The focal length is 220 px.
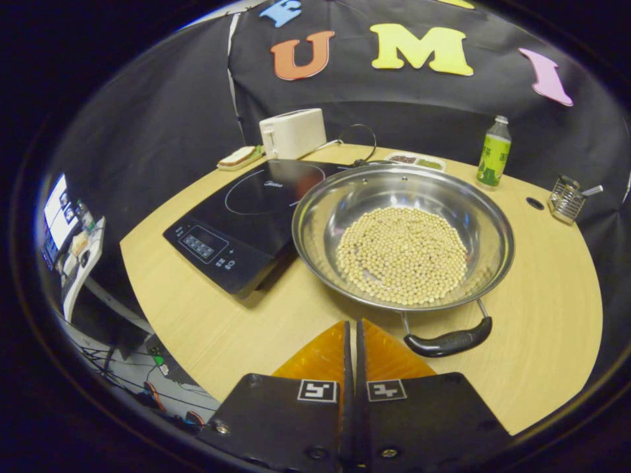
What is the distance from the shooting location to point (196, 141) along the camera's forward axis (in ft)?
2.47

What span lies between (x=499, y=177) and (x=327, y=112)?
675 mm

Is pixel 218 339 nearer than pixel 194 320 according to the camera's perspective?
Yes

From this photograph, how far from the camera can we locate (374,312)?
0.719 feet

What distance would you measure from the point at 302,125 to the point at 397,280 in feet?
1.84

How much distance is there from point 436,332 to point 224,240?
0.978 feet

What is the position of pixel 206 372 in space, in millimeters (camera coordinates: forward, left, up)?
(179, 143, -182)

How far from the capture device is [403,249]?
10.53 inches

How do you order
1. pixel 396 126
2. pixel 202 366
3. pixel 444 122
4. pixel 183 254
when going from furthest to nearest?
pixel 396 126
pixel 444 122
pixel 183 254
pixel 202 366

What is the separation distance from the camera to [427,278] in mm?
228

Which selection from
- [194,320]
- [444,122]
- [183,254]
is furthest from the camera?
[444,122]

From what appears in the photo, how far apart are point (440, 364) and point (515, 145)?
762 millimetres

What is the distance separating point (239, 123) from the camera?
897mm

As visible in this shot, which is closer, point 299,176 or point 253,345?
point 253,345

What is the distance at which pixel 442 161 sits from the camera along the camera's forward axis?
480 millimetres

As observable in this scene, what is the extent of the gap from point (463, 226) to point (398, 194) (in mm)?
124

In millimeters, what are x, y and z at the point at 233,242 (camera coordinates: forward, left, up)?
(271, 112, -8)

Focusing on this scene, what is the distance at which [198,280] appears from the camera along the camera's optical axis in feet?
0.97

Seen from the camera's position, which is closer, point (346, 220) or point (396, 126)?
point (346, 220)

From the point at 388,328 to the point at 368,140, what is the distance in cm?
75.1

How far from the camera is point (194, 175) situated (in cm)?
83.4

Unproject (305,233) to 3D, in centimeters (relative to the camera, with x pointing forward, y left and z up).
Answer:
(25.1, 1.2, 0.4)

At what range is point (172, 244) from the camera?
0.29 m
